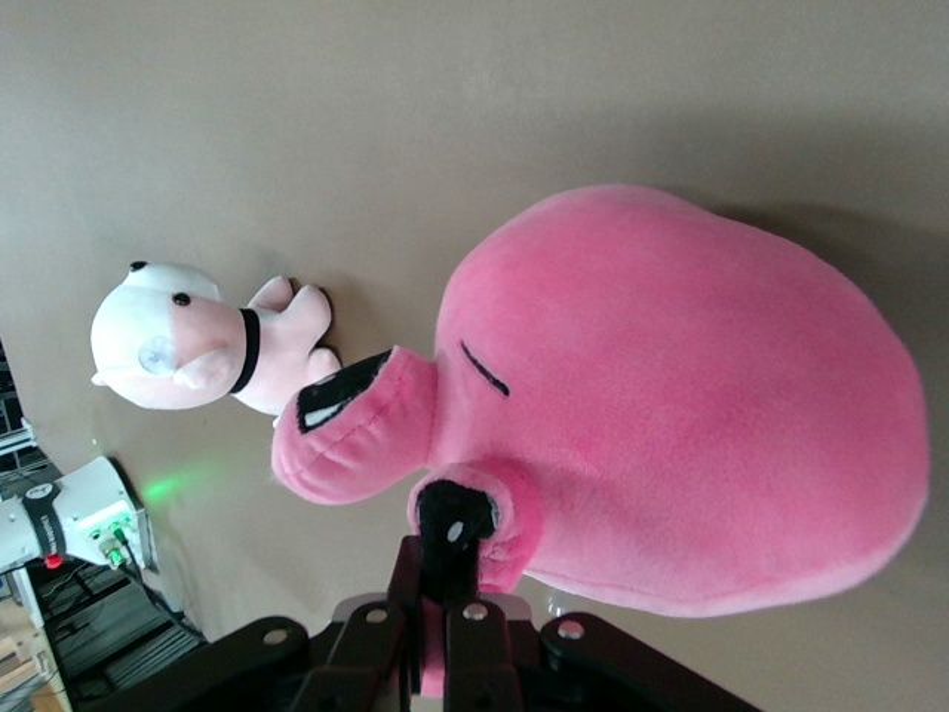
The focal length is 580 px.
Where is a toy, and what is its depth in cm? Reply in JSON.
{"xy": [696, 401], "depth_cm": 18.2}
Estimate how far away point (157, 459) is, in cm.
91.9
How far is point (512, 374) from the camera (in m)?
0.198
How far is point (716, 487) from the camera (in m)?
0.176
